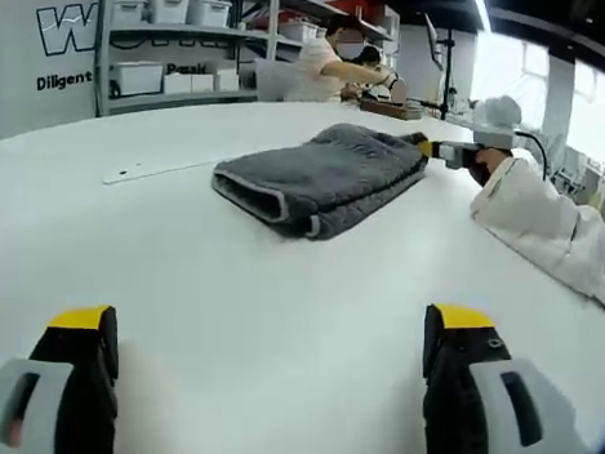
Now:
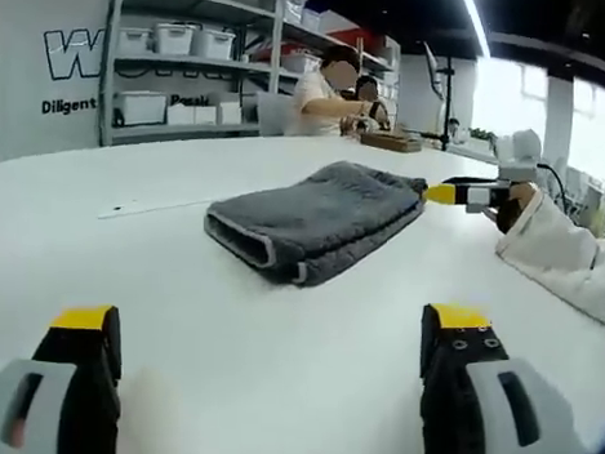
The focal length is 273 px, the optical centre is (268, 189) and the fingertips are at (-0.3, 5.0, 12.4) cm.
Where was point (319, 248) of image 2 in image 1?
[331, 202]
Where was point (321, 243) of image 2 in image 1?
[332, 198]
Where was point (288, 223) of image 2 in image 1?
[298, 180]
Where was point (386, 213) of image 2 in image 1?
[391, 172]
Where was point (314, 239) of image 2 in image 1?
[325, 194]
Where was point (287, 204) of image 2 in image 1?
[295, 162]
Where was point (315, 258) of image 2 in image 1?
[327, 212]
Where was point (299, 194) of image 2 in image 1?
[306, 153]
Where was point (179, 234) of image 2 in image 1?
[187, 193]
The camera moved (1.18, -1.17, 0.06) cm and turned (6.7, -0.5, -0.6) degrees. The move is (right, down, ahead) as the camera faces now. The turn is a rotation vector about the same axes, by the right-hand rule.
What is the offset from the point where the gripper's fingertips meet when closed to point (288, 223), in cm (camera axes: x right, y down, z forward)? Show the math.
In image 1: (298, 180)
Lens distortion: small
Corrected for the turn = (298, 180) rotated by (-6.7, 0.5, 0.6) degrees = (300, 212)
Shift in x = 300 - 288 = 12 px
Pixels from centre = 300 - 268 = 32 px
Depth = (focal length * move right - pixels from centre * move ahead) / shift = (273 * 1.18 - 32 * 0.06) / 12 = (322.14 - 1.92) / 12 = 320.22 / 12 = 26.7 cm
Right of the camera = (x - centre x) * depth / focal length = (288 - 268) * 26.7 / 273 = 2.0 cm
Down from the camera = (y - centre y) * depth / focal length = (223 - 189) * 26.7 / 273 = 3.3 cm
From the fingertips = (right, down, depth) - fingertips = (2.0, 3.3, 26.7) - (-0.3, 5.0, 12.4) = (2.3, -1.7, 14.3) cm
Between the fingers? no
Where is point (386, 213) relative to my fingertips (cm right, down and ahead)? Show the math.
In image 1: (391, 172)
Lens distortion: small
Corrected for the turn = (391, 172) rotated by (-6.7, 0.5, 0.6) degrees = (394, 205)
Shift in x = 394 - 386 = 8 px, too small to triangulate
Depth by eye: about 32.0 cm
Right of the camera: about 14.9 cm
Down from the camera: about 3.0 cm
From the fingertips = (right, down, depth) - fingertips = (14.9, 3.0, 32.0) - (-0.3, 5.0, 12.4) = (15.2, -2.0, 19.6) cm
Between the fingers? no
